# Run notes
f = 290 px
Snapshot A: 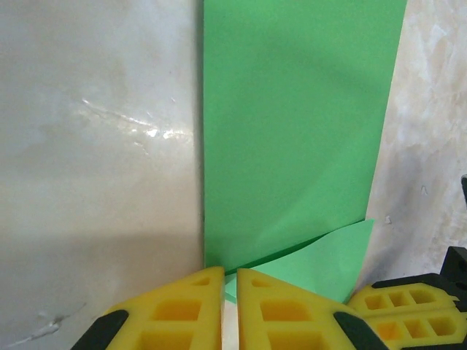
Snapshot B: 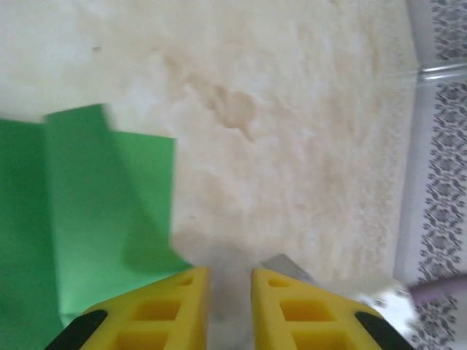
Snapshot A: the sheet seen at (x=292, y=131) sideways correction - right by 2.1 centimeters
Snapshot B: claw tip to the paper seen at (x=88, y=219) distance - 6.0 centimeters
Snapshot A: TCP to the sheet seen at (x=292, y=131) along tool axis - 2.6 centimeters
